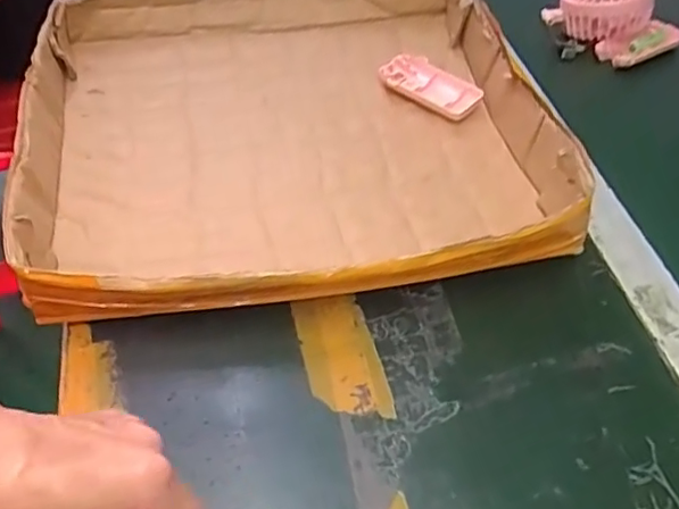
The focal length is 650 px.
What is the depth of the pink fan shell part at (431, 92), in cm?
60.6
